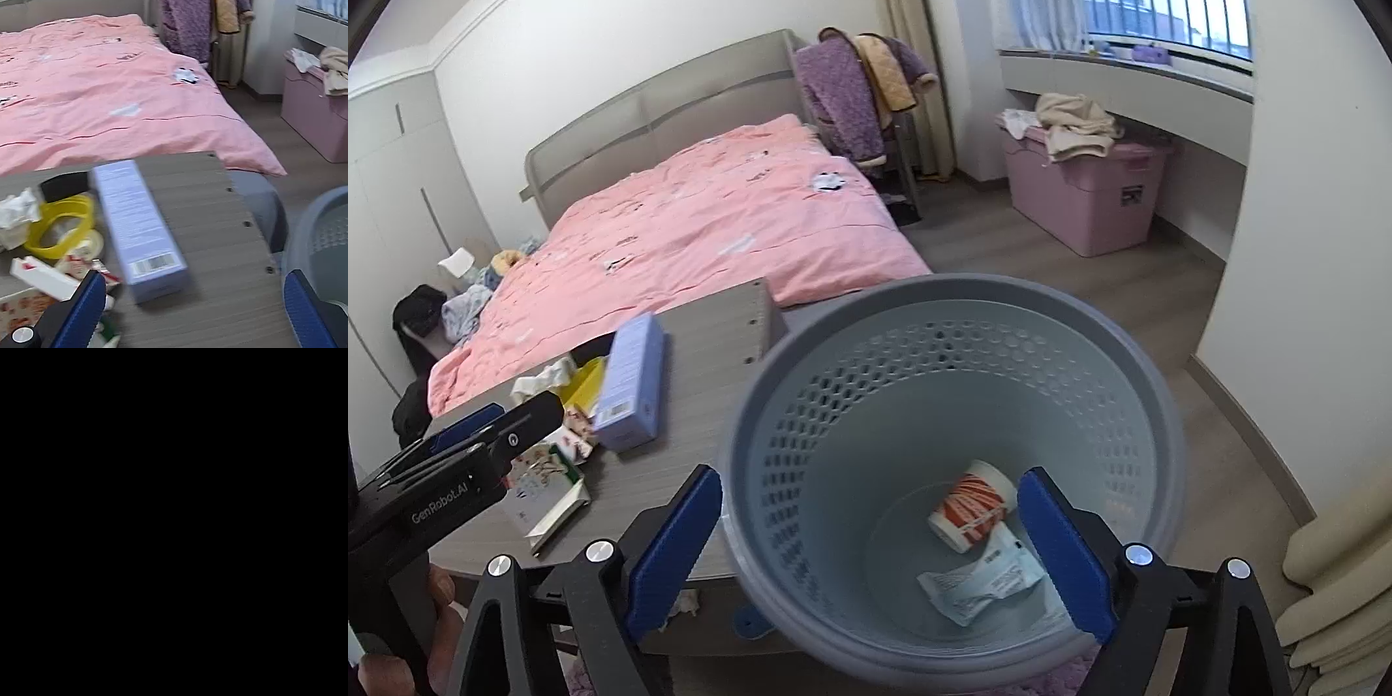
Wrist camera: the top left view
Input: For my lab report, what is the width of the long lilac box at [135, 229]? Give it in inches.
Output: Close to 1.8 in.
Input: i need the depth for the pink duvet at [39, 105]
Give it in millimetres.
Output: Depth: 674 mm.
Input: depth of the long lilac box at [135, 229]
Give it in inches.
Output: I'd estimate 9.4 in.
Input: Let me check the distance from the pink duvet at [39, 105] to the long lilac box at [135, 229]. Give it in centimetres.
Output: Best guess: 63.7 cm.
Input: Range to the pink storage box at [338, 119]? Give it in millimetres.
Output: Close to 1367 mm.
